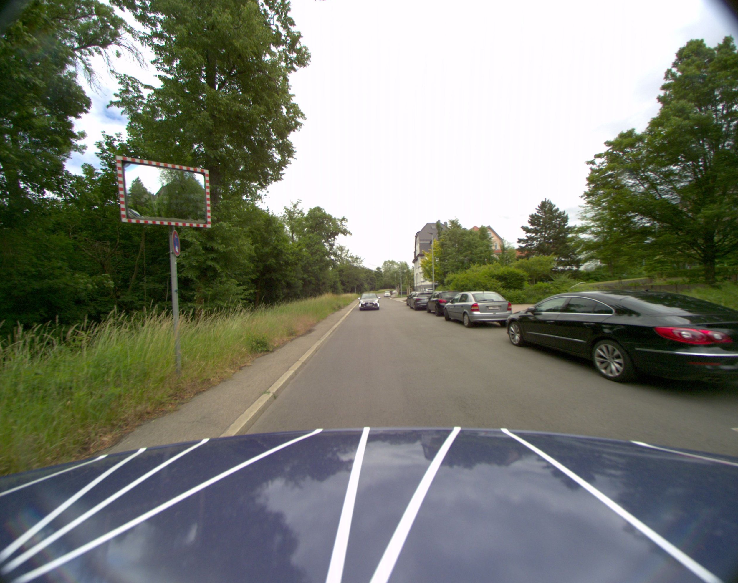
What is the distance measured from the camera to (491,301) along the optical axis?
34.7 feet

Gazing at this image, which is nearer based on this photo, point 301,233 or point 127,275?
point 127,275

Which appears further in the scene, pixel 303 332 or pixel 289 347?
pixel 303 332

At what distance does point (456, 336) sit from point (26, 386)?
9.57 m

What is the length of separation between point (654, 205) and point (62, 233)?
30972 millimetres

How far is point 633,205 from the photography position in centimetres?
1260

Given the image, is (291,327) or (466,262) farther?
(466,262)

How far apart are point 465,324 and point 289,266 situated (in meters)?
18.7

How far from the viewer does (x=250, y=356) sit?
6.37 m

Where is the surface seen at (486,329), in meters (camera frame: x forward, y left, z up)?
(10.89, -4.74, -1.55)

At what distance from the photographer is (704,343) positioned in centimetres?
325

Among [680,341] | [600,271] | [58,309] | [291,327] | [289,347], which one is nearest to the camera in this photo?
[680,341]

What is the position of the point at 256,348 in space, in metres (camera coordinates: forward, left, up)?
(6.85, 2.89, -1.46)

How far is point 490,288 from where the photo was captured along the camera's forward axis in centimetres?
2151

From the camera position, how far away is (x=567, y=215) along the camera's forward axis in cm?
3827

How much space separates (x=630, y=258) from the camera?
12484mm

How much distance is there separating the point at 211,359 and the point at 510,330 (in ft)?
23.0

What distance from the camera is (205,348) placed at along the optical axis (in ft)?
17.6

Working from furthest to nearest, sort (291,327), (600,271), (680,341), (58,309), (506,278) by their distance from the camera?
(600,271) > (506,278) > (58,309) > (291,327) > (680,341)

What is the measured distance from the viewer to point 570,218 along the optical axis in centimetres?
3725

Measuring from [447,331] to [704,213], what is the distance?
10827 mm

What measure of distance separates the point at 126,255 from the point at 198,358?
14.9 metres

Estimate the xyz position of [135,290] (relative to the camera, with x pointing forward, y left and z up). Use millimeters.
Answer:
(14843, 12993, 71)
